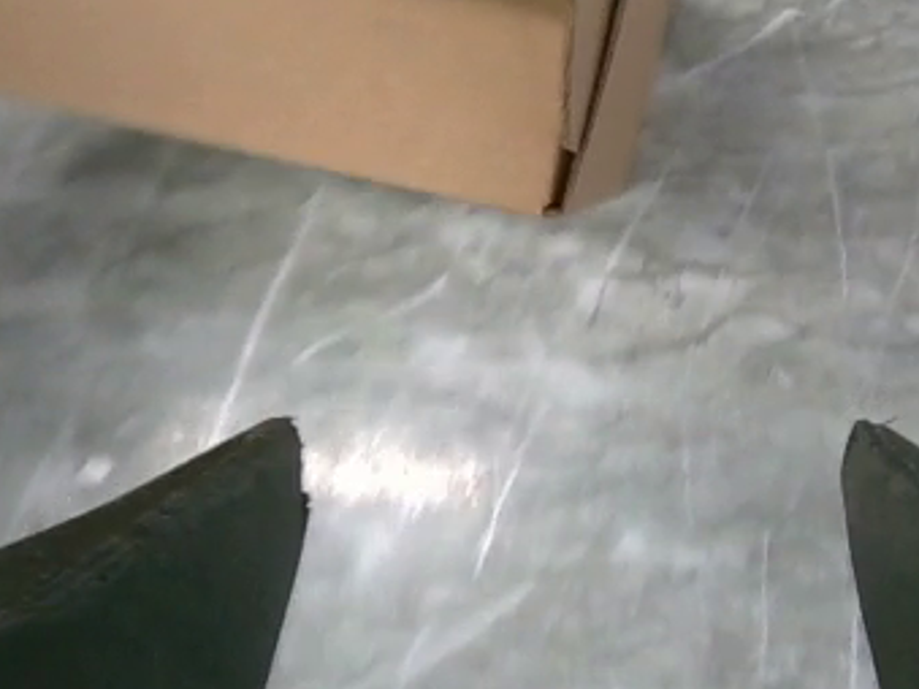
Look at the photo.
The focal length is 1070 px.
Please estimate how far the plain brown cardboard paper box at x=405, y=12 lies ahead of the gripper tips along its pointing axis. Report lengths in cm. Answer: 6.7 cm forward.
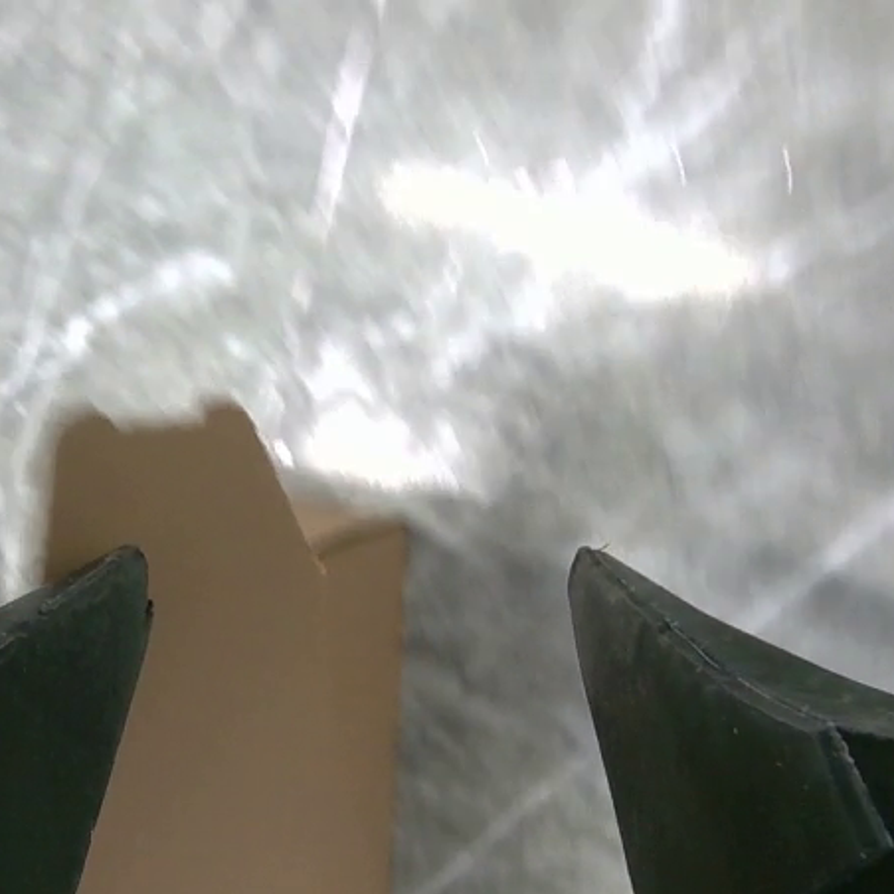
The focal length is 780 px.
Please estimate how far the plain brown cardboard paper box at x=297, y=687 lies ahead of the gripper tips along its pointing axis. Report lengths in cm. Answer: 0.7 cm forward.
